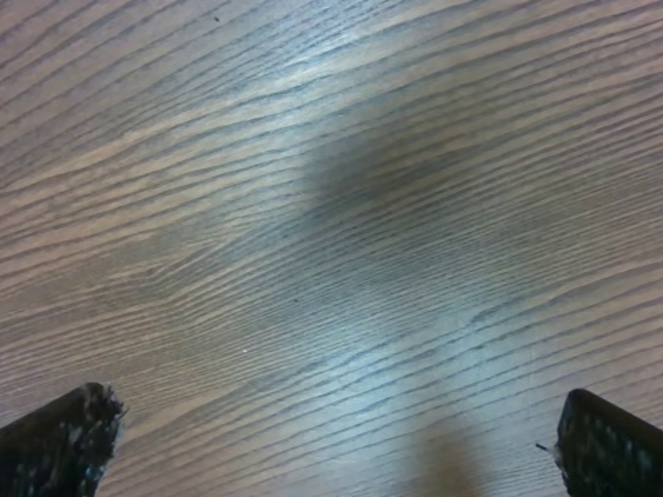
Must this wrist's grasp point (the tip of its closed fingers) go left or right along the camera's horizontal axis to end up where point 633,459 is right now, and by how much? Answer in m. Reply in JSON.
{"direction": "right", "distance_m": 0.047}

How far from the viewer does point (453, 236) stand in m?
0.25

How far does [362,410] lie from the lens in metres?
0.29

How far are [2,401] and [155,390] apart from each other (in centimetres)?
10.9

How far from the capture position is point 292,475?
31.3 cm

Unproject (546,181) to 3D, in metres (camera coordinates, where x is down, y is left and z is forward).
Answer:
(-0.036, -0.114, 0.234)

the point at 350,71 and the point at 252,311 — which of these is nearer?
the point at 350,71

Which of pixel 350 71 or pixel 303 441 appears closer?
pixel 350 71

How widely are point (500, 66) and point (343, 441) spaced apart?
0.25 metres

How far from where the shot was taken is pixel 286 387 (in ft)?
0.95

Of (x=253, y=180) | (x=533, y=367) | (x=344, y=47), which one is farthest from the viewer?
(x=533, y=367)

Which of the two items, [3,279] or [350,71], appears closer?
[350,71]

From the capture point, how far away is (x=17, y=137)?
0.808 feet

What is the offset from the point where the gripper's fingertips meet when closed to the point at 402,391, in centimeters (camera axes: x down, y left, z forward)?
(5.6, -4.3, 18.9)

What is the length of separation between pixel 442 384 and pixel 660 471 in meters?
0.22

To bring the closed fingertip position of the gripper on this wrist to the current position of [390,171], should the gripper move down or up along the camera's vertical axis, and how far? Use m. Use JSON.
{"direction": "up", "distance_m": 0.075}

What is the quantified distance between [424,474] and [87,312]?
245 millimetres

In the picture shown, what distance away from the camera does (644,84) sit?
0.21 meters

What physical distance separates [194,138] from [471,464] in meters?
0.27

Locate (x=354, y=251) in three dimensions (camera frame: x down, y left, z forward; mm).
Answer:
(2, -13, 255)

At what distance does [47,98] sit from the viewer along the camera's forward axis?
0.781ft

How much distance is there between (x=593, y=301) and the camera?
25.5 cm

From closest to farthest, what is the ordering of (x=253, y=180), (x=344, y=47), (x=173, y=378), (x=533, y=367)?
1. (x=344, y=47)
2. (x=253, y=180)
3. (x=533, y=367)
4. (x=173, y=378)

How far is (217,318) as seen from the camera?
0.28m

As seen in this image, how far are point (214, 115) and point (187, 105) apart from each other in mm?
15

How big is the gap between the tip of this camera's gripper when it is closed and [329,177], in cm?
16.4

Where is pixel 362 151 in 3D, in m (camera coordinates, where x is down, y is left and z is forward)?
(-0.051, -0.017, 0.235)
